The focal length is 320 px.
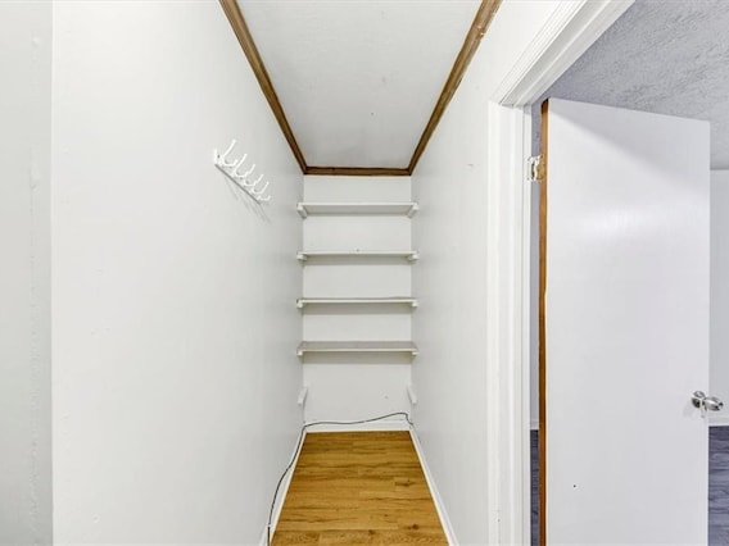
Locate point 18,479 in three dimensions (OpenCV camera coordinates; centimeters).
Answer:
(-51, 30, 48)

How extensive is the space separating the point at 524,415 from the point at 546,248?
0.57m

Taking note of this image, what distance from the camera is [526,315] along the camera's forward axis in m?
1.08

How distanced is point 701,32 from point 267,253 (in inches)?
79.7

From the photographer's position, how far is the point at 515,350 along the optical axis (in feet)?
3.52

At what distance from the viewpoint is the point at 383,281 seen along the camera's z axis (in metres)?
2.86

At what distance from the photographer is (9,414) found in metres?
0.47

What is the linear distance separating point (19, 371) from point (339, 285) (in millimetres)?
2389

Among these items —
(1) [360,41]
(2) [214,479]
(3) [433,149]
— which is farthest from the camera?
(3) [433,149]

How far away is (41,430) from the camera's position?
48 cm

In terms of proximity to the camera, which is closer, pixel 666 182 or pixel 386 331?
pixel 666 182

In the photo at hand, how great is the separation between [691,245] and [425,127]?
148cm

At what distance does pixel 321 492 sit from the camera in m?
1.99

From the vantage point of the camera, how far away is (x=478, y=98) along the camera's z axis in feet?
4.14

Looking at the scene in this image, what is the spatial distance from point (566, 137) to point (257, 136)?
1.26m

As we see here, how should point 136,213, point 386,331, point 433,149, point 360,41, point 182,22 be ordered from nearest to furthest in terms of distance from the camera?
point 136,213
point 182,22
point 360,41
point 433,149
point 386,331

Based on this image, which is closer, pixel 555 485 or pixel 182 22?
pixel 182 22

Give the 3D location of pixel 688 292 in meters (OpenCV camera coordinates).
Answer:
(1.18, 0.07, 1.15)

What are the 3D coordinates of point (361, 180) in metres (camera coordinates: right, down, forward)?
(-0.02, -0.82, 2.82)

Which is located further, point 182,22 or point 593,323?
point 593,323

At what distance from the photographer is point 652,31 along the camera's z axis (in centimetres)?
119

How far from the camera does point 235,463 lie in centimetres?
122

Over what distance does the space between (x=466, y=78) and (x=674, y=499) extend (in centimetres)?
182
